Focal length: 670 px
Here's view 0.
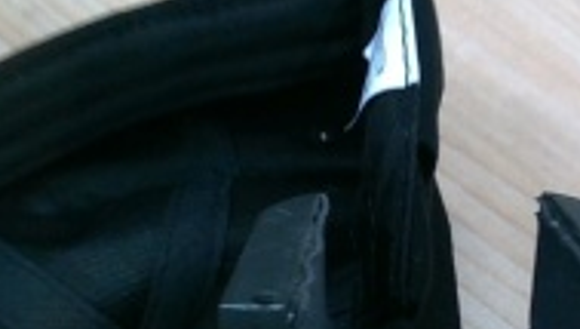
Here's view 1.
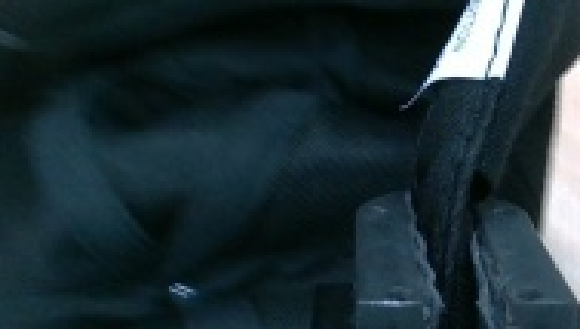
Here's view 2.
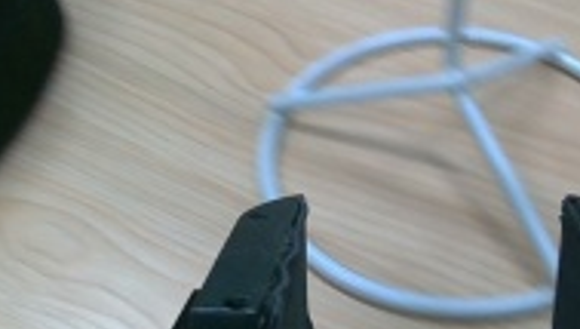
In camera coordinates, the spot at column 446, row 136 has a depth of twenty-three centimetres.
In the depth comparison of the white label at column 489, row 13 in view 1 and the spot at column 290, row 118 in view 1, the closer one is the white label at column 489, row 13 in view 1.
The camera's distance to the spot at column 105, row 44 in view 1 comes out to twenty centimetres.
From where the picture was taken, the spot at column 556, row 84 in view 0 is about twenty-two centimetres away.
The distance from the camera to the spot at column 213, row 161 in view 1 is eighteen centimetres.
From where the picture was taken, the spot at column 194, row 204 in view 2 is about twenty-three centimetres away.
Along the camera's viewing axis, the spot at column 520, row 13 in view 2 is twenty-eight centimetres out.
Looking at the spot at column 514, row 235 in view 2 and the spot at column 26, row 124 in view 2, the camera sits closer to the spot at column 514, row 235 in view 2.
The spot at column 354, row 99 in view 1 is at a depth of nineteen centimetres.
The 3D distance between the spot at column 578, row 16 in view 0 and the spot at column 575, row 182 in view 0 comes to eight centimetres.
